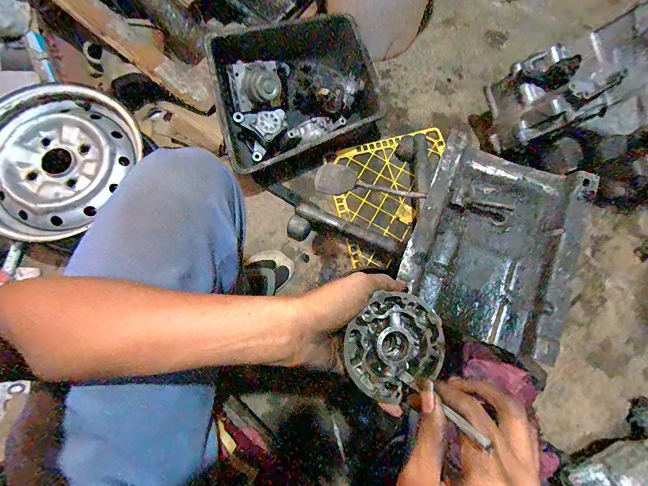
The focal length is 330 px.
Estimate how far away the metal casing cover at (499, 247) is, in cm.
38.1
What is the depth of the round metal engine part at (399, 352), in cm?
30.1
